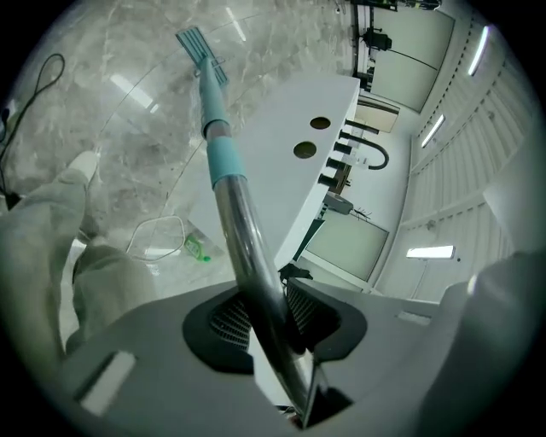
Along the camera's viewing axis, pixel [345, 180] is 3.266 meters out.
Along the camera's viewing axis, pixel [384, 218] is 3.085 meters out.
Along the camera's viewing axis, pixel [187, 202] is 0.637 meters out.
